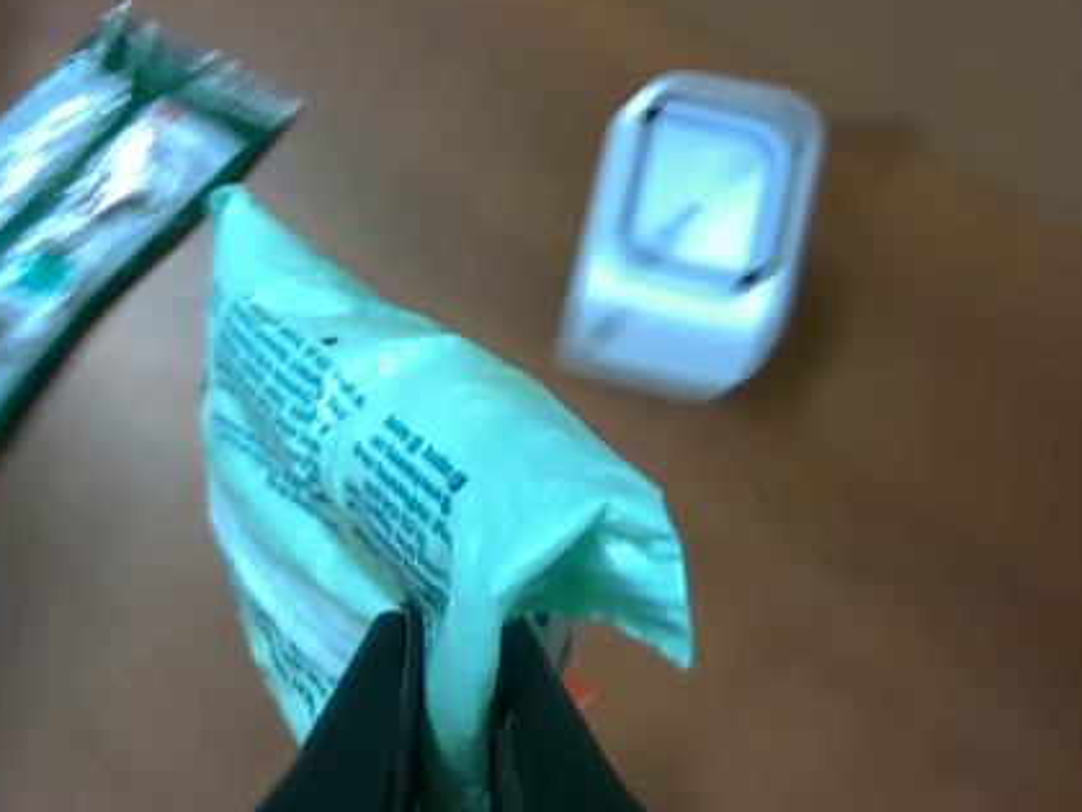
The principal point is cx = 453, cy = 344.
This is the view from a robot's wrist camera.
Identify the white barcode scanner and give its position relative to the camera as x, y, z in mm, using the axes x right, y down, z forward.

121, -95, 384

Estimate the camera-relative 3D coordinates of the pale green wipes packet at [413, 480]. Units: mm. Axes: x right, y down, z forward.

-4, 15, 94

